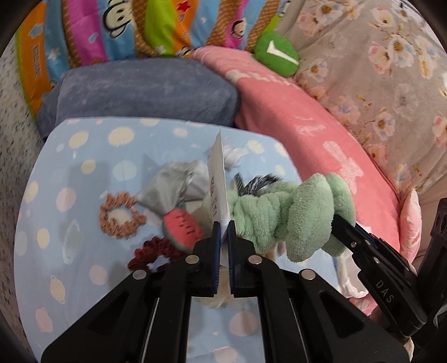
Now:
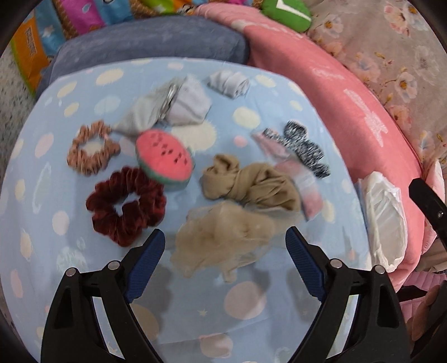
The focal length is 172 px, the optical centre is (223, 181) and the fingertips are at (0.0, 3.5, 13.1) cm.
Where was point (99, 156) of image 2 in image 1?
[130, 226]
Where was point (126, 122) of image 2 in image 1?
[150, 198]
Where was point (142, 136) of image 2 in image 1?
[168, 215]
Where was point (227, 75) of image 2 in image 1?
[227, 152]
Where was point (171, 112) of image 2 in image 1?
[186, 193]
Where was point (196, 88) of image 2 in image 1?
[205, 172]
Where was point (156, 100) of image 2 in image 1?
[173, 179]
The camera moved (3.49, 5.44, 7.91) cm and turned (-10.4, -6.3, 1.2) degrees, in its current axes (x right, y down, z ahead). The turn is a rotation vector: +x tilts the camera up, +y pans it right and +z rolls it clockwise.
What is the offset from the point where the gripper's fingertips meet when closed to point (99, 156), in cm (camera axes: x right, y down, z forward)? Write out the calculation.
Same point in image 1: (130, 226)
Lens distortion: too large to triangulate
Depth by eye: about 15.7 cm
Right of the camera: about -14.2 cm
Down from the camera: about -2.8 cm
Offset = (right, down, depth) - fingertips = (-14.2, -2.8, 15.7) - (0.0, 3.5, 13.1) = (-14.2, -6.3, 2.6) cm
Would closing now pinch that exact spot? no
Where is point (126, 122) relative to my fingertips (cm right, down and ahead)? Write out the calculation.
Same point in image 1: (150, 198)
Lens distortion: too large to triangulate
Depth by eye: about 17.3 cm
Right of the camera: about -11.7 cm
Down from the camera: about -7.0 cm
Offset = (right, down, depth) - fingertips = (-11.7, -7.0, 17.3) - (0.0, 3.5, 13.1) = (-11.7, -10.5, 4.2) cm
Would closing now pinch that exact spot? no
